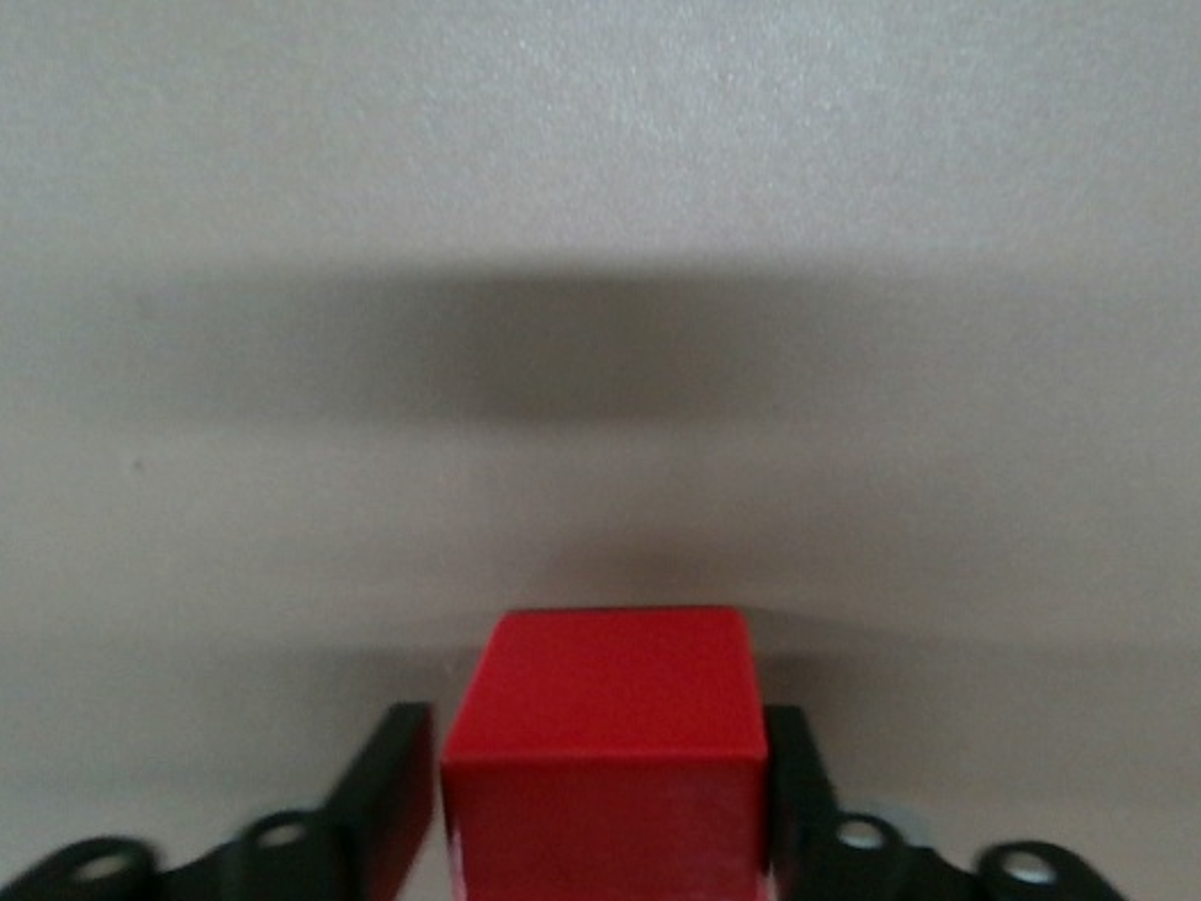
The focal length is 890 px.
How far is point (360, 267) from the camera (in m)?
0.160
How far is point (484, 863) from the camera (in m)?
0.135
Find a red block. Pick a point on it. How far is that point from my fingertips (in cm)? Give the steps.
Where the fingertips would meet: at (595, 749), depth ≈ 16.4 cm
Red block: at (606, 748), depth ≈ 13.3 cm
Forward = object depth − fingertip depth = 13.3 − 16.4 = -3.1 cm
Right of the fingertips ≈ 0.4 cm
Down from the fingertips ≈ -1.2 cm
Distance = √(forward² + right² + down²) = √((-3.1)² + 0.4² + (-1.2)²) = 3.3 cm
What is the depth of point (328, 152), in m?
0.155
